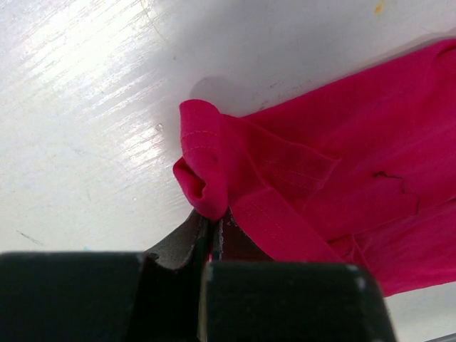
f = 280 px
The gap from the gripper tips to the crimson cloth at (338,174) is around 2.8 inches.
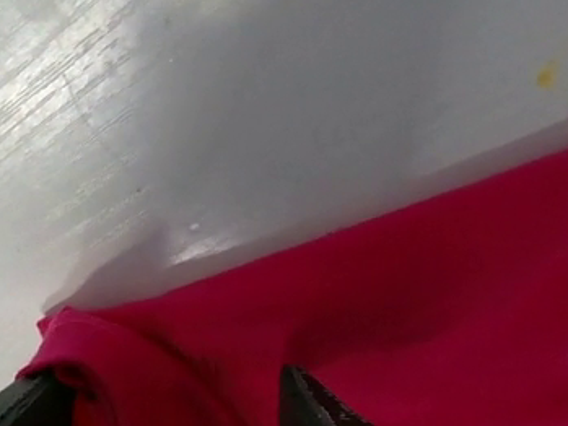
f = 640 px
The gap from the gripper tips to the crimson cloth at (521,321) is around 3.2 inches.
